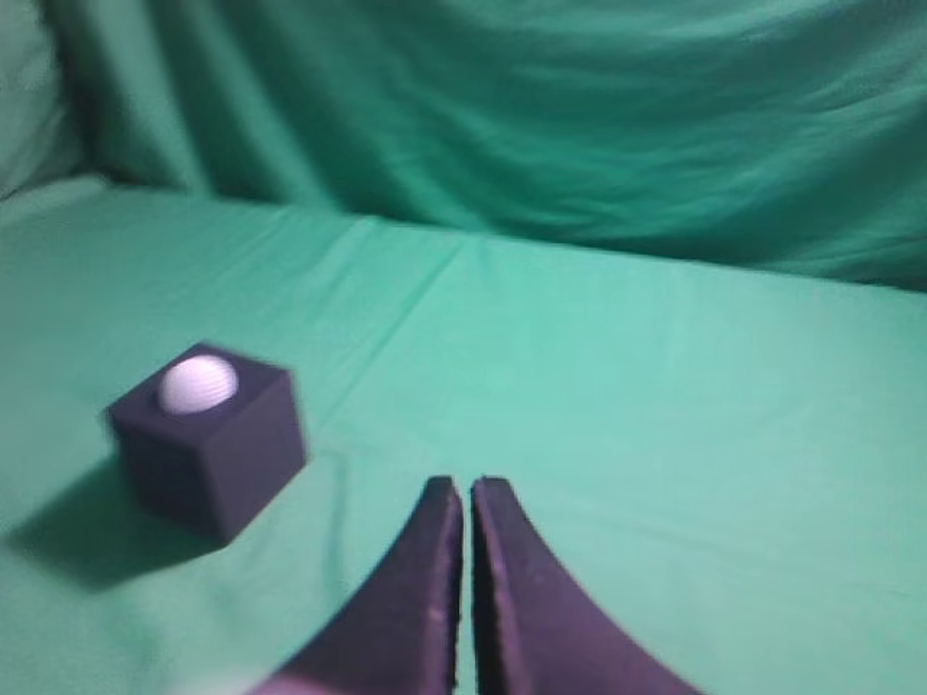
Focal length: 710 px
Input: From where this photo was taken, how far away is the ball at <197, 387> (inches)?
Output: around 17.0 in
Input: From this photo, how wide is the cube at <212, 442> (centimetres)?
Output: around 12.6 cm
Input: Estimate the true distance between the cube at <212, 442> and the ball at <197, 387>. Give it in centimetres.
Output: around 4.2 cm
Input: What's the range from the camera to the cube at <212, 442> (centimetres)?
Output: around 40.6 cm
